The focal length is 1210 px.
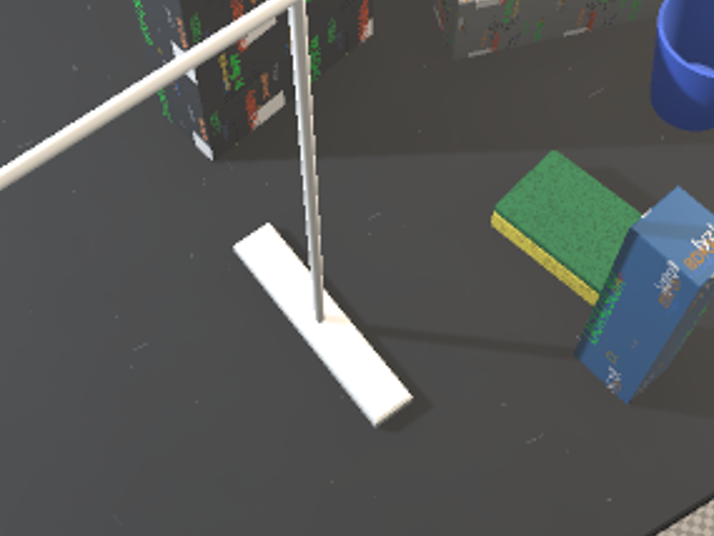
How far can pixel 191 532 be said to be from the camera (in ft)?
2.501

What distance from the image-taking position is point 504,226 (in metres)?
0.838

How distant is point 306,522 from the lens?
766mm

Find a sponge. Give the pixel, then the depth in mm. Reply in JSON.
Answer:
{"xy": [567, 224], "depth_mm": 824}

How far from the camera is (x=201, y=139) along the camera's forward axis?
33.81 inches

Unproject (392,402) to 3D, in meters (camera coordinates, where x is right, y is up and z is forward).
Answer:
(0.022, -0.086, 0.787)

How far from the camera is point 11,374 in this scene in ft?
2.645

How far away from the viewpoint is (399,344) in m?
0.816

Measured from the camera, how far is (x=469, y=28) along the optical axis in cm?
87.9

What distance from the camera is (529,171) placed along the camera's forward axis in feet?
2.764
